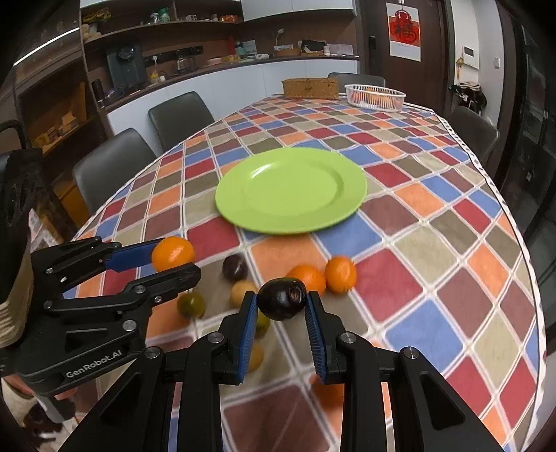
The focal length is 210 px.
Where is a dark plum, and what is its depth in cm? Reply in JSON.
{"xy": [282, 297], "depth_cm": 11.0}
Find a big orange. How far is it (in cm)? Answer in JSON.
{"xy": [313, 280], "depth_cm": 16.7}
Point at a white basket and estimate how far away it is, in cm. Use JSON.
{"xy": [364, 96], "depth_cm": 64.3}
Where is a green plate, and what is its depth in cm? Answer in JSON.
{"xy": [286, 190], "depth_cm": 30.6}
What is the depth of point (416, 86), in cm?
144.2
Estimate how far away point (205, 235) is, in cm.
26.7
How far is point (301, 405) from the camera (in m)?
0.128
